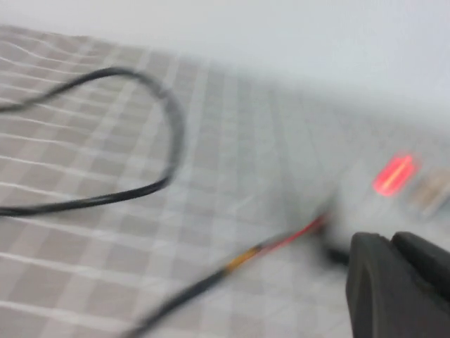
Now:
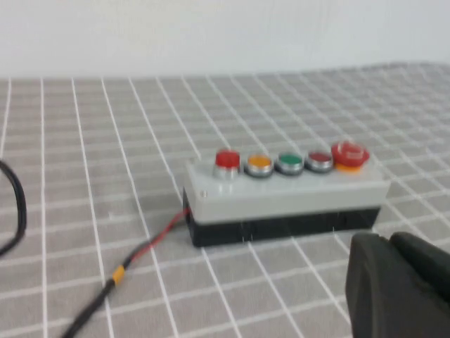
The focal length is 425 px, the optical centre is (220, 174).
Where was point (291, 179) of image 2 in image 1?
out of view
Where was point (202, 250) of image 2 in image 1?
[339, 265]
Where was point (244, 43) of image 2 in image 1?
[406, 85]
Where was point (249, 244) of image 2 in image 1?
hidden
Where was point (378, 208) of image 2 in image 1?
out of view
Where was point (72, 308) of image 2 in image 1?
[197, 272]
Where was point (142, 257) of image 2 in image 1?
[273, 249]
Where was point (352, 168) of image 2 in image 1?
out of view
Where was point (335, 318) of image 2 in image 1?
out of view
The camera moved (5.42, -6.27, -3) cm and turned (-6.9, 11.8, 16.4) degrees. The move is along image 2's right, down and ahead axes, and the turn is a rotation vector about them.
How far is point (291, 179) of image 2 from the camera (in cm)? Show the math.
Match in image 1: out of view, so can't triangulate
Depth ≈ 41.8 cm
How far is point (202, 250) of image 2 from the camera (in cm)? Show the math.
Match in image 1: (339, 265)
Lens distortion: small
With the camera's turn undone = (339, 265) rotated by (6.9, -11.8, -16.4) degrees = (261, 188)
Parallax in y = 188 − 250 = -62 px
Pixels from centre = 188 − 174 = 14 px
Depth = (focal length × move down − pixels from centre × move ahead) ÷ parallax = (425 × (-6.27) − 14 × (-3)) ÷ (-62) = (-2664.75 − (-42)) ÷ (-62) = -2622.75 ÷ (-62) = 42.3 cm
